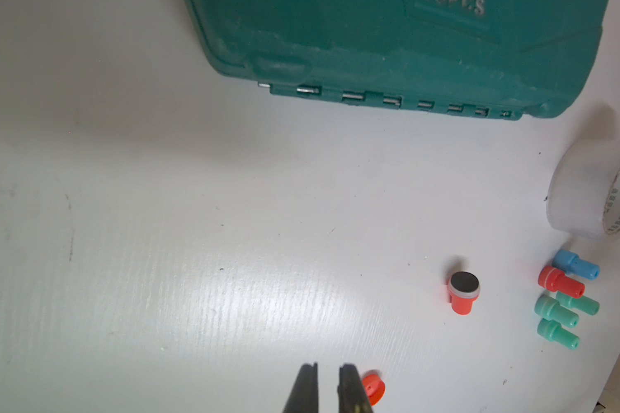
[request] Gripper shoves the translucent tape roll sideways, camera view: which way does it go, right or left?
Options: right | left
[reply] right
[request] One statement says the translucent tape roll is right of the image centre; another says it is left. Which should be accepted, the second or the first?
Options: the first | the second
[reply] the first
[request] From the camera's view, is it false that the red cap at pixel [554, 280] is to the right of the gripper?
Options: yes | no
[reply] no
